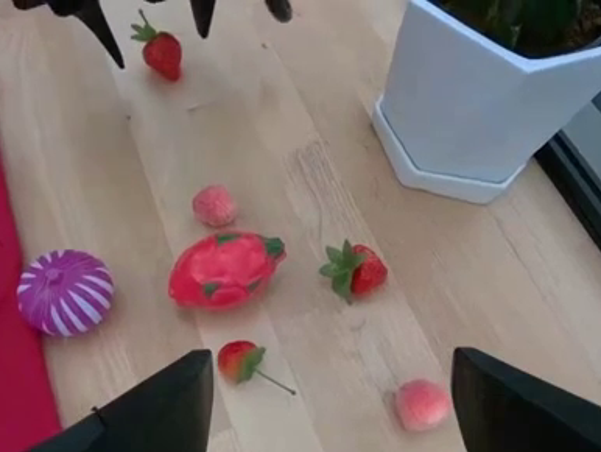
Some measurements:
The sideways direction that takes the gripper away from the pink ball at (421, 398) is left.
If the robot picked up the pink ball at (421, 398), it would carry it to the purple-white striped ball at (67, 286) by moving it to the left in the frame.
The vertical direction in the image that takes the gripper away from the pink ball at (421, 398) is up.
Keeping the gripper fixed, to line up with it the red fruit at (354, 267) would have to be pushed in this view to the left.
The answer for where the pink ball at (421, 398) is vertically in the image relative to the red fruit at (354, 267) is down.
